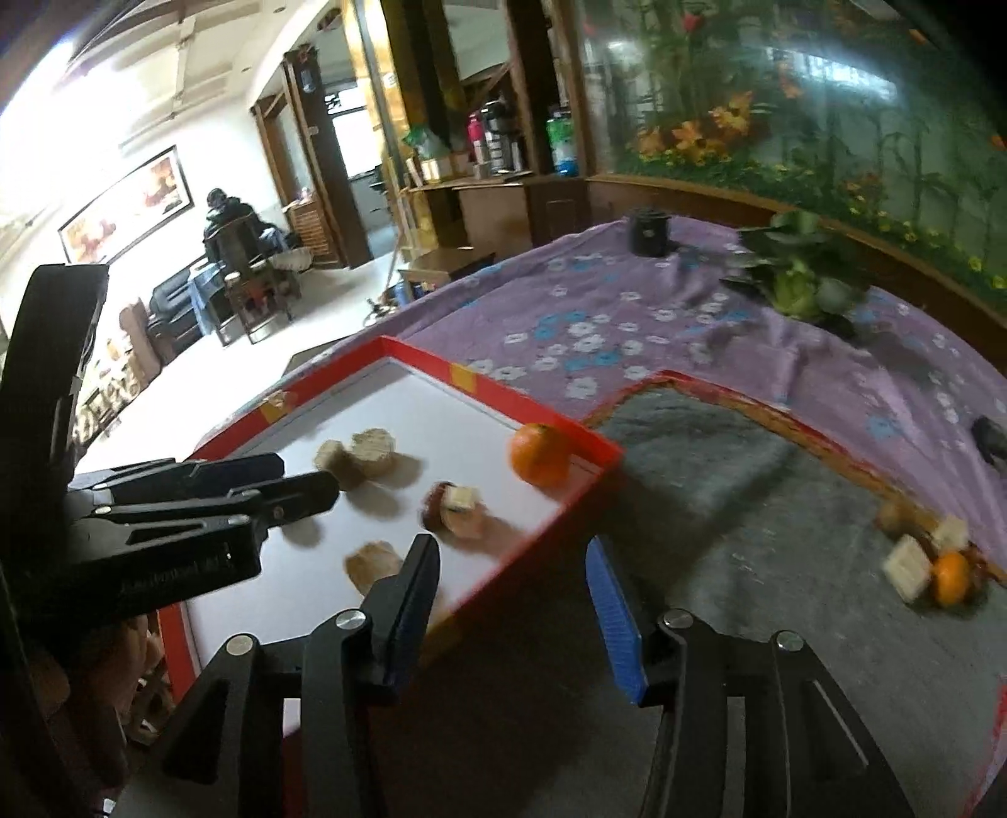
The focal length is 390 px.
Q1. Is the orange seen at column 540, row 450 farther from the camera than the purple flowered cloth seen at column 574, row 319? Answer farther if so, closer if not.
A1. Closer.

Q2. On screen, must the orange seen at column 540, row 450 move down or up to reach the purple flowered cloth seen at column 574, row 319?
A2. Up.

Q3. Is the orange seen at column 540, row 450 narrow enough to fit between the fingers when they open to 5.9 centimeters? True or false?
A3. True.

